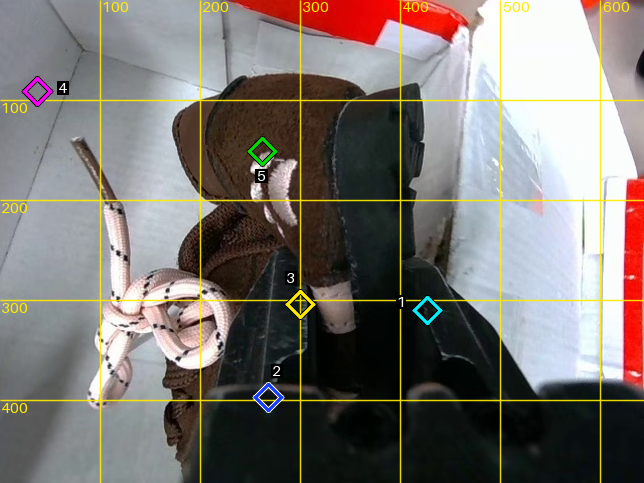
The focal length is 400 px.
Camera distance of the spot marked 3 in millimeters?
67 millimeters

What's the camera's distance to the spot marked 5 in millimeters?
70 millimeters

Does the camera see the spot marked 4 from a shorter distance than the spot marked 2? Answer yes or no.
no

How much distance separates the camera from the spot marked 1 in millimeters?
68 millimeters

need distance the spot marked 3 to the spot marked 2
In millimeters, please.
16 millimeters

